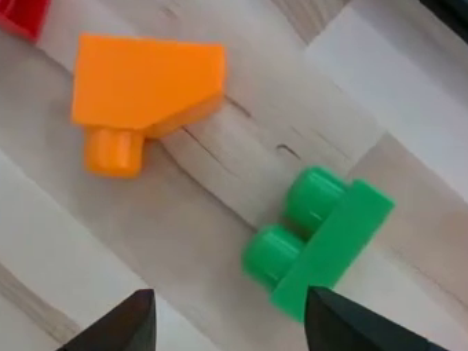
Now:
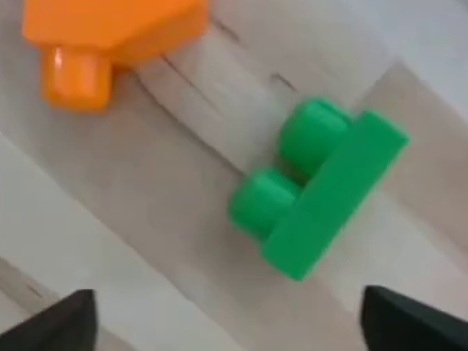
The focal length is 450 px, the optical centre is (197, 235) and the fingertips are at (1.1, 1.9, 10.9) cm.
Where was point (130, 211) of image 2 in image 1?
[156, 260]
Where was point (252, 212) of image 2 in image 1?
[262, 263]
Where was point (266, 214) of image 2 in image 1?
[274, 265]
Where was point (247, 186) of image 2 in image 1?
[257, 240]
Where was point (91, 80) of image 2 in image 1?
[127, 154]
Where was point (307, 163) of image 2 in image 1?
[309, 222]
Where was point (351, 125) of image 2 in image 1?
[346, 191]
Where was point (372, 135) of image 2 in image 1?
[363, 200]
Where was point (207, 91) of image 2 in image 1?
[223, 158]
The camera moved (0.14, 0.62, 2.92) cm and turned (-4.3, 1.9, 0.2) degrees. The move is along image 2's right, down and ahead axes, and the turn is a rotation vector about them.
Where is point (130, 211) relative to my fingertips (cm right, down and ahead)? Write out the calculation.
In image 1: (156, 260)
Lens distortion: small
With the camera's turn undone = (156, 260) rotated by (4.3, -1.9, -0.2) degrees = (141, 226)
Disparity in y = 226 − 211 = 15 px
Pixels from centre = 226 − 235 = -9 px
Depth = (focal length × move down − pixels from centre × move ahead) ÷ disparity = (450 × 0.62 − (-9) × 2.92) ÷ 15 = (279 − (-26.28)) ÷ 15 = 305.28 ÷ 15 = 20.4 cm
Right of the camera = (x − centre x) × depth ÷ focal length = (130 − 197) × 20.4 ÷ 450 = -3.0 cm
Down from the camera = (y − centre y) × depth ÷ focal length = (211 − 235) × 20.4 ÷ 450 = -1.1 cm
Offset = (right, down, depth) − fingertips = (-3.0, -1.1, 20.4) − (1.1, 1.9, 10.9) = (-4.1, -3.0, 9.5) cm
Would the fingertips close on that exact spot? no
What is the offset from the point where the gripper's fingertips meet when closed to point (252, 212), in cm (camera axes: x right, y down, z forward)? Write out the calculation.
In image 1: (262, 263)
Lens distortion: small
With the camera's turn undone = (262, 263) rotated by (4.3, -1.9, -0.2) degrees = (247, 229)
Disparity in y = 229 − 212 = 17 px
Pixels from centre = 229 − 235 = -6 px
Depth = (focal length × move down − pixels from centre × move ahead) ÷ disparity = (450 × 0.62 − (-6) × 2.92) ÷ 17 = (279 − (-17.52)) ÷ 17 = 296.52 ÷ 17 = 17.4 cm
Right of the camera = (x − centre x) × depth ÷ focal length = (252 − 197) × 17.4 ÷ 450 = 2.1 cm
Down from the camera = (y − centre y) × depth ÷ focal length = (212 − 235) × 17.4 ÷ 450 = -0.9 cm
Offset = (right, down, depth) − fingertips = (2.1, -0.9, 17.4) − (1.1, 1.9, 10.9) = (1.0, -2.8, 6.5) cm
Would the fingertips close on that exact spot? no
